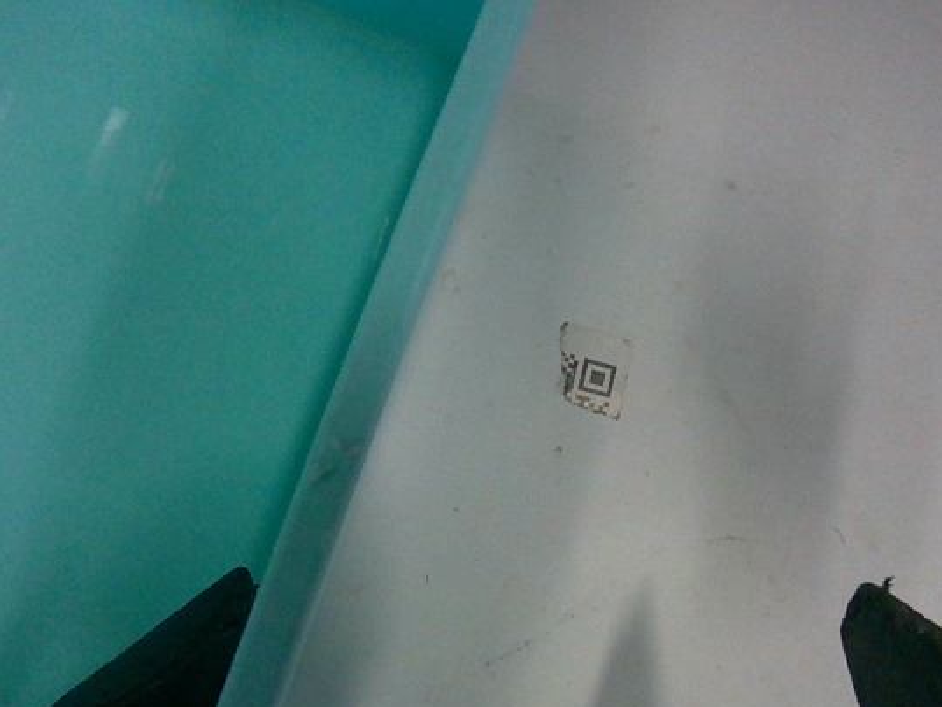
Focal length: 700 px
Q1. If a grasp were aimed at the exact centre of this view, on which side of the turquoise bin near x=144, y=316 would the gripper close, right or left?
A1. right

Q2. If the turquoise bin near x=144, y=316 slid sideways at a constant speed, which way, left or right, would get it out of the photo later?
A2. right

